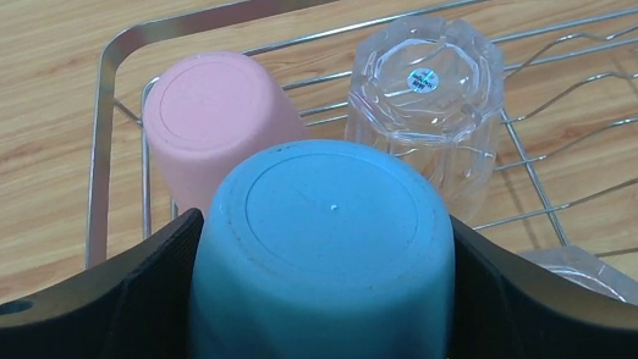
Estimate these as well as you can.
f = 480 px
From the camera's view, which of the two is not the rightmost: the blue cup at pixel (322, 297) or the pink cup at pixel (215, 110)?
the pink cup

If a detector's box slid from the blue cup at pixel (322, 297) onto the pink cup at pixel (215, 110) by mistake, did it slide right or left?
left

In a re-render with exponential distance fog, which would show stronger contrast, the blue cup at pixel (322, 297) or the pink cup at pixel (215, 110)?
the blue cup

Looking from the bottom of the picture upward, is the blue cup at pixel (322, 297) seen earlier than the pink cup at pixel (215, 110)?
yes

